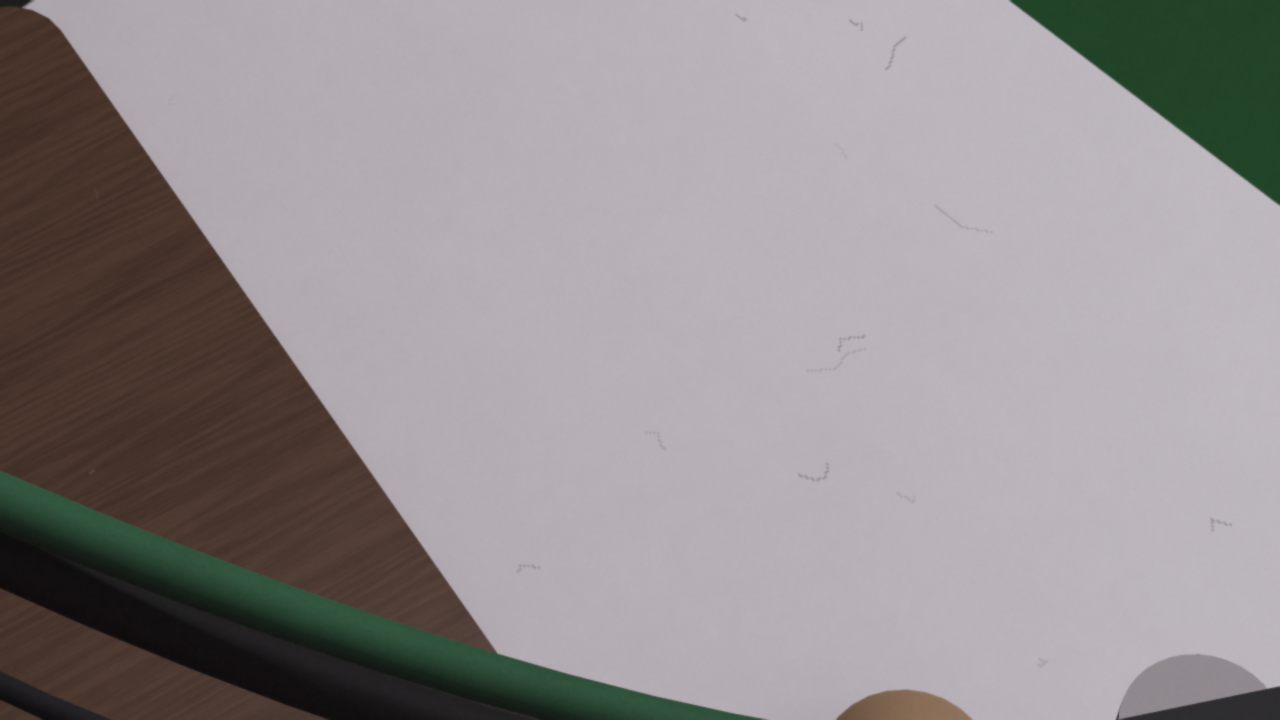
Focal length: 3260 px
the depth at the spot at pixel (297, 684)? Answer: It's roughly 50.9 cm from the lens.
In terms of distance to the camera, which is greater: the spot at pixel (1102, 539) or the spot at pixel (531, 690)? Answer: It's the spot at pixel (1102, 539).
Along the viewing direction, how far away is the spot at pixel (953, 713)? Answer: Maybe 69.2 cm.
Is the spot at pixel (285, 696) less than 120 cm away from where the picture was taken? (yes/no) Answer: yes
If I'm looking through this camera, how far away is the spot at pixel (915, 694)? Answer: Depth: 69.6 cm.
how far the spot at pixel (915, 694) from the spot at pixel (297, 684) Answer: They're about 21.9 cm apart.
